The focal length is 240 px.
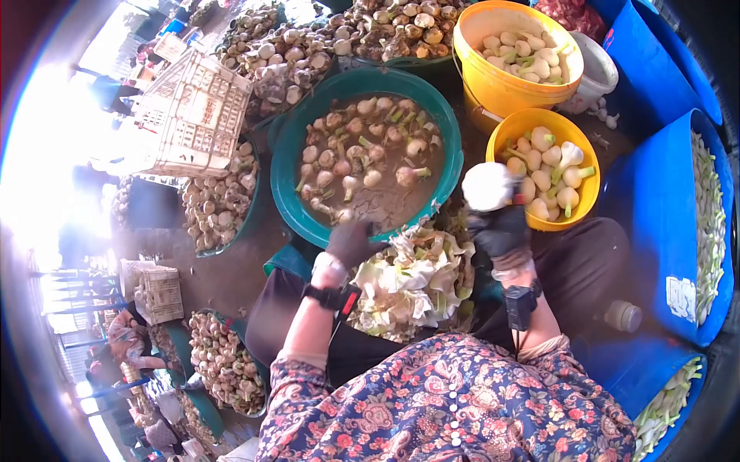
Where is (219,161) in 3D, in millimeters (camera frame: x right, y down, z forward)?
(-505, -230, 559)

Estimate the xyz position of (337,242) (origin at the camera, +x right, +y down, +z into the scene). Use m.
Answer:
(-0.083, 0.008, 0.395)

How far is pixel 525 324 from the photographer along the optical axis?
28.3 cm

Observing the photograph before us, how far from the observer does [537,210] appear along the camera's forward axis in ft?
1.443

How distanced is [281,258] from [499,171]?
552 mm

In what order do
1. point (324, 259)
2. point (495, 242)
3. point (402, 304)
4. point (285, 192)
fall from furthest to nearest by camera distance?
point (285, 192)
point (402, 304)
point (324, 259)
point (495, 242)

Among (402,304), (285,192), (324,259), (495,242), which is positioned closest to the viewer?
(495,242)

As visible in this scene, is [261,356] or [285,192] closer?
[261,356]

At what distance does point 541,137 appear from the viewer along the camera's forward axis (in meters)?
0.417

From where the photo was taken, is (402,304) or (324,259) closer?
(324,259)

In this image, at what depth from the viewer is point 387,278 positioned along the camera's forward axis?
0.495 meters

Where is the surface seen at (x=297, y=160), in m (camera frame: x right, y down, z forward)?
(-0.289, -0.247, 0.701)

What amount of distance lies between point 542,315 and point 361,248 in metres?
0.318

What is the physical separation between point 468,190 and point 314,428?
1.094 ft

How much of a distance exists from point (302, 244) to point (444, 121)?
537 millimetres

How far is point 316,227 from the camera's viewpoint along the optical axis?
646 mm

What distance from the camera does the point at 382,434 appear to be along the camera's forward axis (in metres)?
0.170

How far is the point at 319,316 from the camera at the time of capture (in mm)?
349

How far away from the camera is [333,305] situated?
375mm

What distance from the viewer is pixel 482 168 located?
0.271 metres

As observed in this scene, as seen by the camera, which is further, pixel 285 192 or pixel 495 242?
pixel 285 192

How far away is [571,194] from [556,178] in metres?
0.055

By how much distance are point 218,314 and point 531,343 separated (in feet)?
3.286
